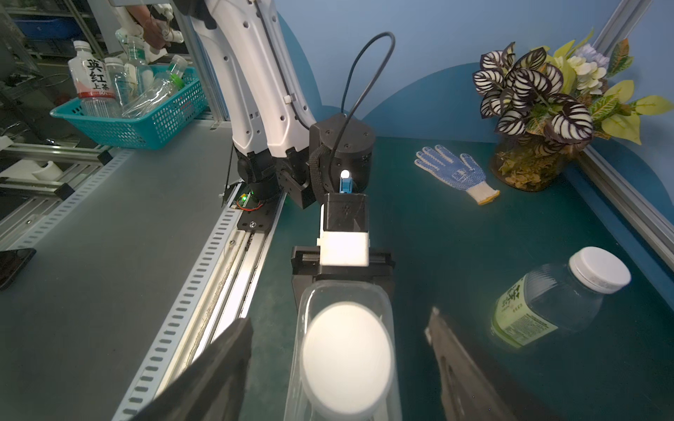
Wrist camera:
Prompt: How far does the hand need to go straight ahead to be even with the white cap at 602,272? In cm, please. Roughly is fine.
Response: 12 cm

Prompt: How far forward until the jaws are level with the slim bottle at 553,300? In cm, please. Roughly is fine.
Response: 13 cm

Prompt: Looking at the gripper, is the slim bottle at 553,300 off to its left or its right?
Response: right

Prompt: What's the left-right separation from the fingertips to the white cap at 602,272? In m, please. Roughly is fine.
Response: right by 0.26 m

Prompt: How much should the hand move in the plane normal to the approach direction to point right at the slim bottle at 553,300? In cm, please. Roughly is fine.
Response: right by 24 cm, down by 13 cm

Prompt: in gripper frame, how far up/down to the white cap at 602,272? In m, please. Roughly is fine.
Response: down by 0.08 m

